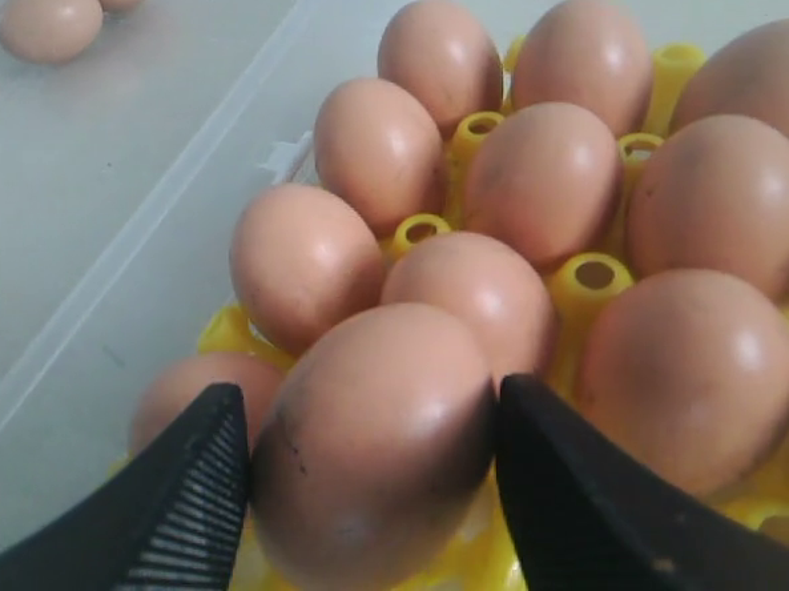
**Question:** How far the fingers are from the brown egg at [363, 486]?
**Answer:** 0.019 metres.

